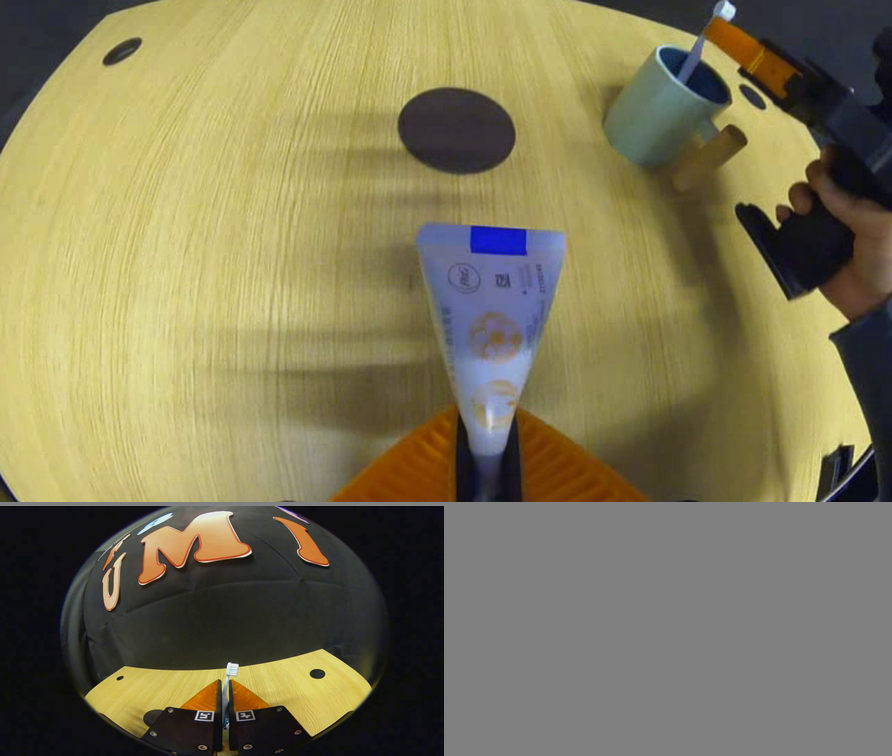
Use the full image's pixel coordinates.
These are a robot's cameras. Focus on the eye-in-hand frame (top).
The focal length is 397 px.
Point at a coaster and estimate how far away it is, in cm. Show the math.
Position in the image: (456, 131)
Edge pixels: (397, 121), (516, 140)
Size in the image = sqrt((516 - 397)^2 + (140 - 121)^2) = 121 px
True size: about 10.4 cm
Distance from the camera = focal length * true size / size in the image = 397 * 10.4 / 121 = 34.1 cm
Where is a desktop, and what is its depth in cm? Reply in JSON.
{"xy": [187, 285], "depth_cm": 21.8}
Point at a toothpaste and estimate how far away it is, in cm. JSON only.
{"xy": [490, 322], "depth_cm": 12.3}
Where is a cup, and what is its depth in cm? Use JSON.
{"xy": [659, 117], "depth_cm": 29.6}
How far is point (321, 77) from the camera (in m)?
0.322
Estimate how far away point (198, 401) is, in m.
0.188
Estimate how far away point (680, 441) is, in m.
0.245
